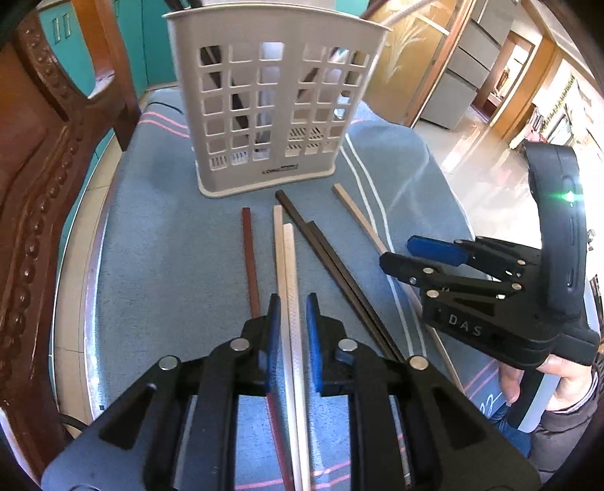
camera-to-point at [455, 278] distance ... 10.9 centimeters
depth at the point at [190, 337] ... 12.8 centimeters
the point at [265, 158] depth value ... 17.2 centimeters
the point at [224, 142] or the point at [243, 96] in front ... The point at [243, 96]
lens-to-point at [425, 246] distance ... 17.0 centimeters
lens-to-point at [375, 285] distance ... 16.7 centimeters
